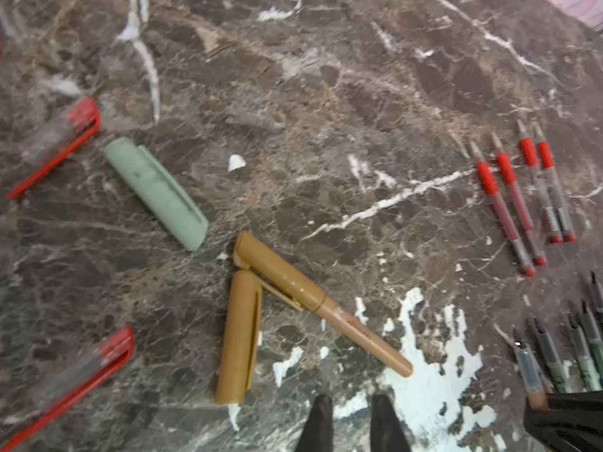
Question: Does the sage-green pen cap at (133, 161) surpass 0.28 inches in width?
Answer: yes

